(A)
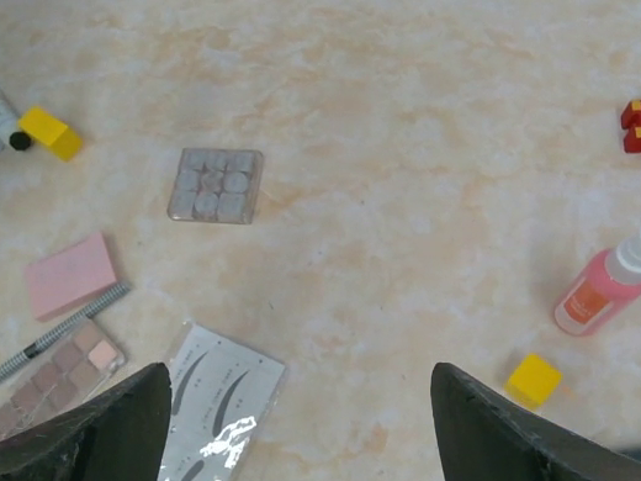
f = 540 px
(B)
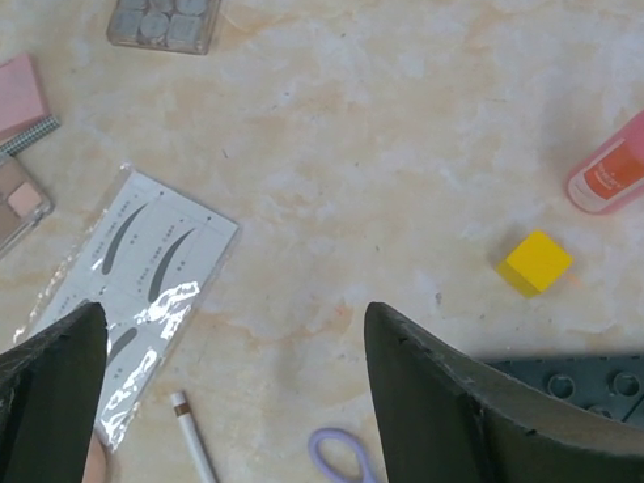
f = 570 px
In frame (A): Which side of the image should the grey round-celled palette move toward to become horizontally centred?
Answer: Right
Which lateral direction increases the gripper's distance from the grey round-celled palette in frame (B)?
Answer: Right
